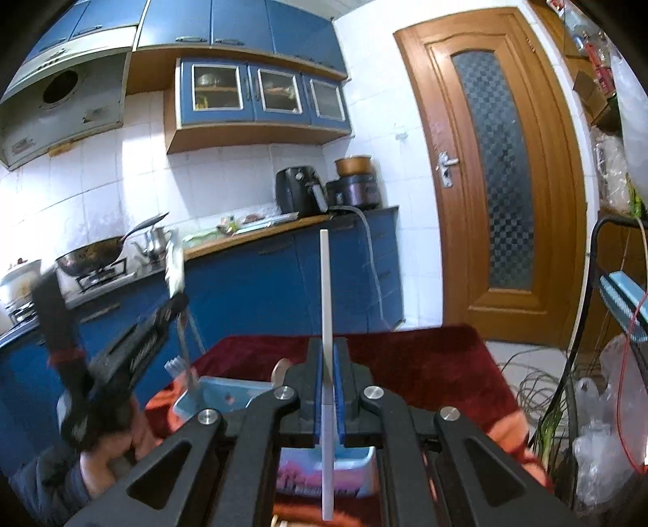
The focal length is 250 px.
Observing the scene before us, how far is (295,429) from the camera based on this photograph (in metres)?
0.067

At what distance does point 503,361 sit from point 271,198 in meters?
1.603

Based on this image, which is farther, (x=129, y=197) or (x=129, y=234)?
(x=129, y=197)

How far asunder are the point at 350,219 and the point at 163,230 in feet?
2.969

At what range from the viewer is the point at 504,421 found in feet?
0.665

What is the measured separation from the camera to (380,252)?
1.388m

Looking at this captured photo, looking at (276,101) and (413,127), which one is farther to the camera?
(413,127)

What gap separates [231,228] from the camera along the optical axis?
43.91 inches

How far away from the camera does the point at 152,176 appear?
3.073ft

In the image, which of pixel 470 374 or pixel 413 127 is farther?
pixel 413 127

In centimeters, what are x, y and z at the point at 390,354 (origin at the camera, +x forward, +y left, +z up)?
(40.3, -11.3, -12.4)

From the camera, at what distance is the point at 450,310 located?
1.315 meters

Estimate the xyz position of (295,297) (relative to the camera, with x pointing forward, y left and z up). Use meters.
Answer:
(1.000, 0.119, -0.065)

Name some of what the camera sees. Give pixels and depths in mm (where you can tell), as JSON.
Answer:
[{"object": "white chopstick", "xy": [325, 284]}, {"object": "spoon", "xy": [280, 371]}, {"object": "dark red flowered cloth", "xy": [425, 365], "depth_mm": 353}, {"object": "fork", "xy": [173, 367], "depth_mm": 219}]

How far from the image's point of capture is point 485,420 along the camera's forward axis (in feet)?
0.713

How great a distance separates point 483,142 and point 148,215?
5.486 feet

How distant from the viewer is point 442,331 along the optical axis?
43.2 cm

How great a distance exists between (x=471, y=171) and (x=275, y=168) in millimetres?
1132
